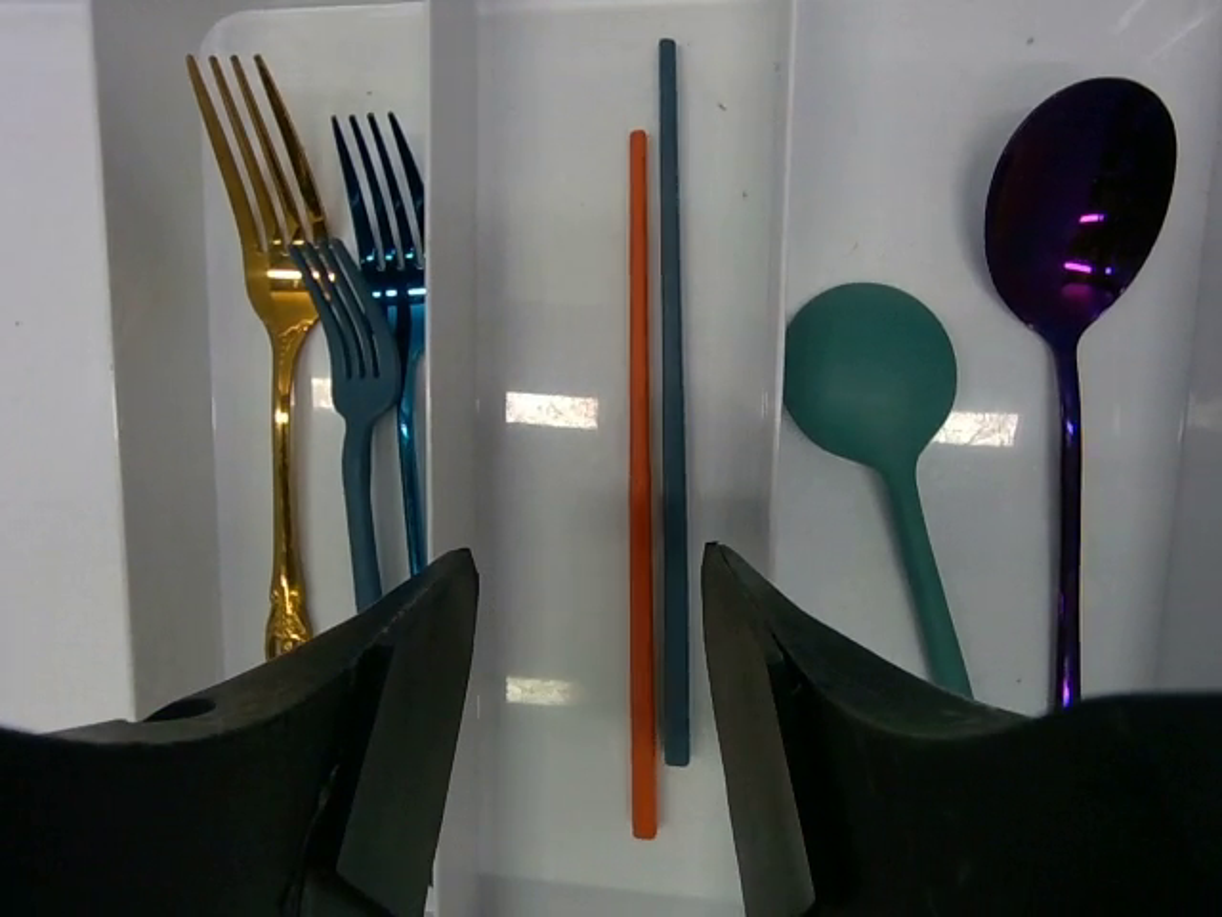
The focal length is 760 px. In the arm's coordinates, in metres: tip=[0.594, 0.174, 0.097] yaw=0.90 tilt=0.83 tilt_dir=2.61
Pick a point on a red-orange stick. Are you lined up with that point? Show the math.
Red-orange stick: pixel (640, 478)
Going straight down, the gripper lands at: (624, 528)
Error right in the picture ≈ 0.004 m
Error up in the picture ≈ 0.014 m
Picture right, in the arm's axes = (cos(yaw), sin(yaw)) = (cos(0.90), sin(0.90)) = (0.622, 0.783)
Picture up, in the arm's axes = (-sin(yaw), cos(yaw)) = (-0.783, 0.622)
Move = error right × picture right + error up × picture up = 0.004 × (0.622, 0.783) + 0.014 × (-0.783, 0.622) = (-0.008, 0.012) m
New position = tip + move = (0.594, 0.174) + (-0.008, 0.012) = (0.586, 0.186) m
Distance to move = √((-0.008)² + 0.012²) = 0.014 m
Lined up (within 0.02 m)? 0.014 < 0.02, so yes
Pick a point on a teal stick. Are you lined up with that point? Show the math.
Teal stick: pixel (671, 404)
Going straight down, the gripper lands at: (624, 528)
Error right in the picture ≈ 0.013 m
Error up in the picture ≈ 0.032 m
Picture right, in the arm's axes = (cos(yaw), sin(yaw)) = (cos(0.90), sin(0.90)) = (0.622, 0.783)
Picture up, in the arm's axes = (-sin(yaw), cos(yaw)) = (-0.783, 0.622)
Move = error right × picture right + error up × picture up = 0.013 × (0.622, 0.783) + 0.032 × (-0.783, 0.622) = (-0.017, 0.030) m
New position = tip + move = (0.594, 0.174) + (-0.017, 0.030) = (0.577, 0.204) m
Distance to move = √((-0.017)² + 0.030²) = 0.034 m
Lined up (within 0.02 m)? 0.034 ≥ 0.02, so no
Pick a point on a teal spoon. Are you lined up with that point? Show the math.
Teal spoon: pixel (883, 409)
Going straight down, the gripper lands at: (624, 528)
Error right in the picture ≈ 0.062 m
Error up in the picture ≈ 0.029 m
Picture right, in the arm's axes = (cos(yaw), sin(yaw)) = (cos(0.90), sin(0.90)) = (0.622, 0.783)
Picture up, in the arm's axes = (-sin(yaw), cos(yaw)) = (-0.783, 0.622)
Move = error right × picture right + error up × picture up = 0.062 × (0.622, 0.783) + 0.029 × (-0.783, 0.622) = (0.016, 0.067) m
New position = tip + move = (0.594, 0.174) + (0.016, 0.067) = (0.610, 0.241) m
Distance to move = √(0.016² + 0.067²) = 0.069 m
Lined up (within 0.02 m)? 0.069 ≥ 0.02, so no
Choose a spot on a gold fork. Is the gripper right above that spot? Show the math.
Gold fork: pixel (279, 362)
Going straight down, the gripper lands at: (624, 528)
Error right in the picture ≈ -0.092 m
Error up in the picture ≈ 0.045 m
Picture right, in the arm's axes = (cos(yaw), sin(yaw)) = (cos(0.90), sin(0.90)) = (0.622, 0.783)
Picture up, in the arm's axes = (-sin(yaw), cos(yaw)) = (-0.783, 0.622)
Move = error right × picture right + error up × picture up = -0.092 × (0.622, 0.783) + 0.045 × (-0.783, 0.622) = (-0.092, -0.044) m
New position = tip + move = (0.594, 0.174) + (-0.092, -0.044) = (0.502, 0.130) m
Distance to move = √((-0.092)² + (-0.044)²) = 0.102 m
Lined up (within 0.02 m)? 0.102 ≥ 0.02, so no
